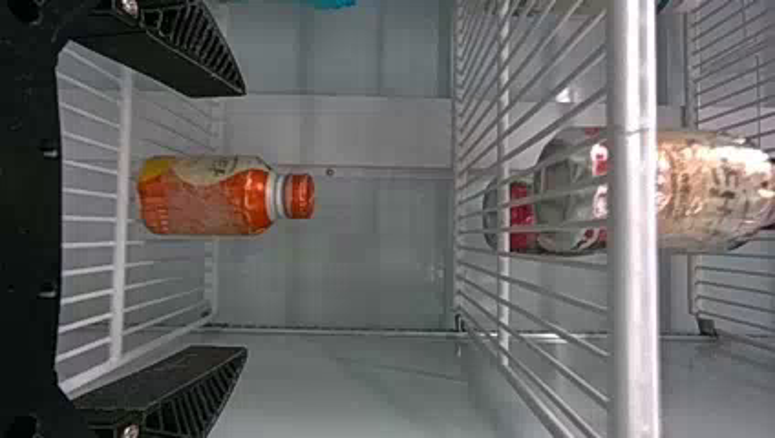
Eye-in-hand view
Would you say the bottle near 209,196 is wider than 3.6 cm? (Y/N) -> Y.
What's the physical length of the bottle near 209,196 in centimeters? -> 13.2 cm.
